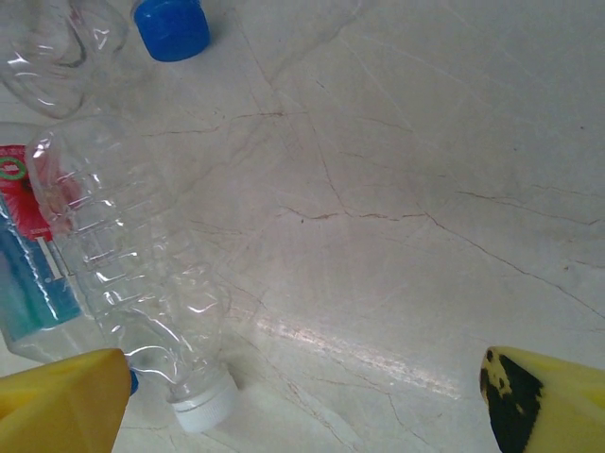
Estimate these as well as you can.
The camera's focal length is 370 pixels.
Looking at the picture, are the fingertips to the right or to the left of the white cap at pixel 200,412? right
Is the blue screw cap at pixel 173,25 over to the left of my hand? yes
